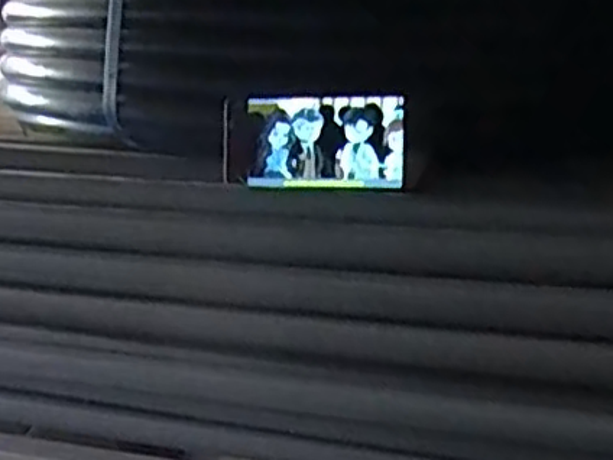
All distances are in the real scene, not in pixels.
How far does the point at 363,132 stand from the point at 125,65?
226 millimetres

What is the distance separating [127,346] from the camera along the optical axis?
26.28 inches

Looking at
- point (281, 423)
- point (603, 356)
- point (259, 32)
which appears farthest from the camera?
point (259, 32)

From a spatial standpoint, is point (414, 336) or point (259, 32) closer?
point (414, 336)

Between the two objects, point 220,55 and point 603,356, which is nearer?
point 603,356

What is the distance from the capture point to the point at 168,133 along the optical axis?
2.463ft

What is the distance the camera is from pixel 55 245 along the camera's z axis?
2.195 ft

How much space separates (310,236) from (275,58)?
8.40 inches

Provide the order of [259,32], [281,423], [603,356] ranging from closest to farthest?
[603,356], [281,423], [259,32]

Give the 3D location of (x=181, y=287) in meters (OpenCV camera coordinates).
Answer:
(-0.098, 0.045, 0.642)

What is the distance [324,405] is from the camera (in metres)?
0.63

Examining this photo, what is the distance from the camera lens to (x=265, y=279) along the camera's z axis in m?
0.62

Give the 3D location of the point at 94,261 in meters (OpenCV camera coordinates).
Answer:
(-0.170, 0.025, 0.658)

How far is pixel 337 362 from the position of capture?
62.4cm

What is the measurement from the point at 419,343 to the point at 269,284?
0.12m

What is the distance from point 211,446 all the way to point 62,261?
0.19 meters

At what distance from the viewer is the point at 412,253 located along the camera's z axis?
1.950ft

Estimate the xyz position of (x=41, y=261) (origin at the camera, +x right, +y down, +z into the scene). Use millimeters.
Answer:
(-219, 26, 679)

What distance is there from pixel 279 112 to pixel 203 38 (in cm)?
13.1

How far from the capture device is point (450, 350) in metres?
0.61

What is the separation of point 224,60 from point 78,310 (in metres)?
0.26

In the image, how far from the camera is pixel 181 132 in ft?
2.47

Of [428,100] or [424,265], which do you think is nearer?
[424,265]
